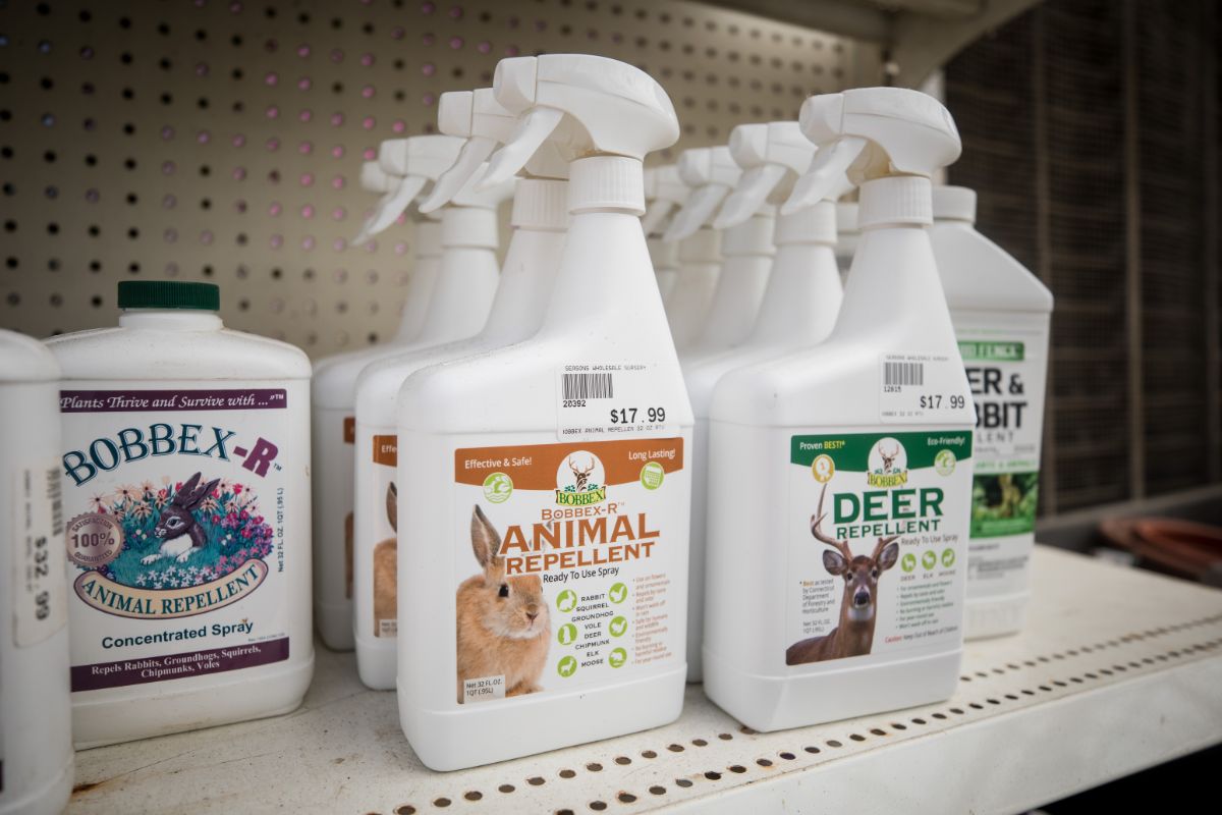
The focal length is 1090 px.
Operator: Give me the range from the camera to the green bottle cap.
Robot: Roughly 16.9 inches from the viewpoint.
Operator: Depth estimate for the plastic bottle at 555,470, please.
Robot: Close to 16.7 inches.
Operator: From this vantage point, how far off is pixel 169,488?
Robot: Close to 17.0 inches.
Operator: I need to know: is pixel 600,422 nearer the camera than pixel 1008,346 is?
Robot: yep
Operator: Quick one: depth of pixel 503,525?
Robot: 16.5 inches.
